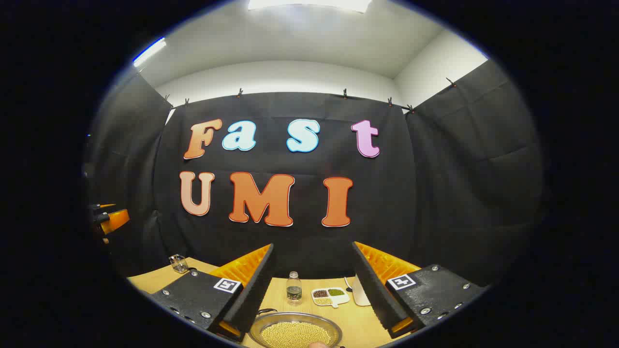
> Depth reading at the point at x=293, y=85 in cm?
Around 143.7 cm.
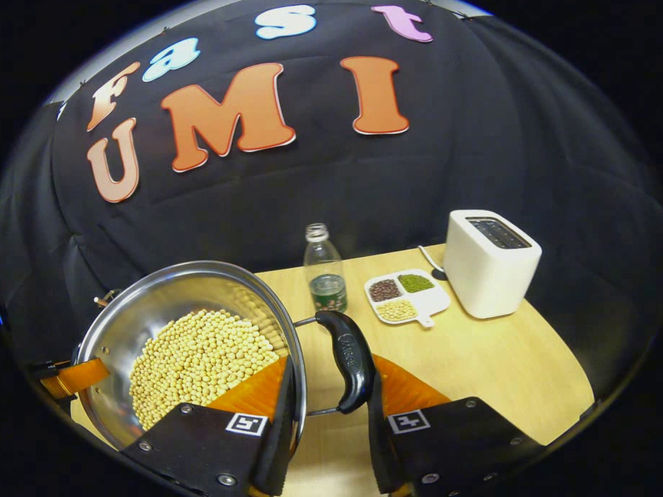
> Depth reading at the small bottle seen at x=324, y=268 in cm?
Around 33.5 cm.
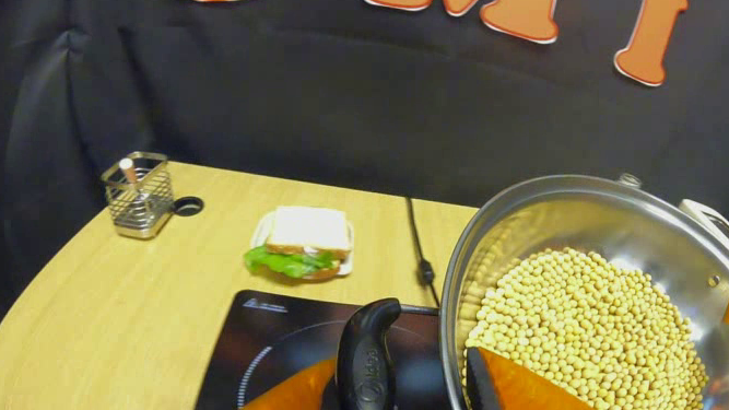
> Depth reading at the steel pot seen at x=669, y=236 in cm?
Around 19.6 cm.
